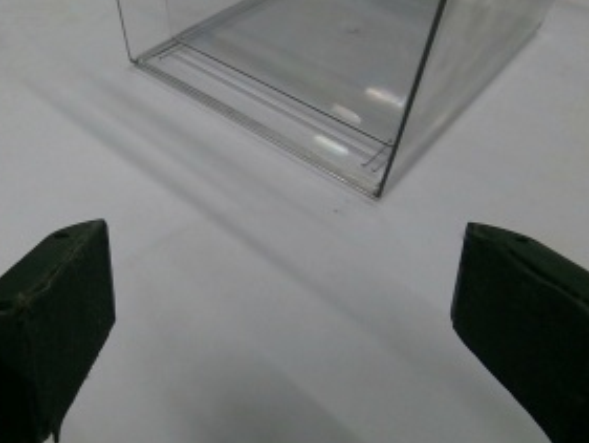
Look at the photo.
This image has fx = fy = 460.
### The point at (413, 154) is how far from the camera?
~20.8cm

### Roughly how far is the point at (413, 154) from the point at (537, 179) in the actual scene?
~5.5cm

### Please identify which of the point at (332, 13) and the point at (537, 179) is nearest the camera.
The point at (537, 179)

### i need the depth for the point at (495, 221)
~19.3cm

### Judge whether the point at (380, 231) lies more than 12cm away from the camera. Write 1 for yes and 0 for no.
1

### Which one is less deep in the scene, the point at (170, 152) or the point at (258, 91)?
The point at (170, 152)

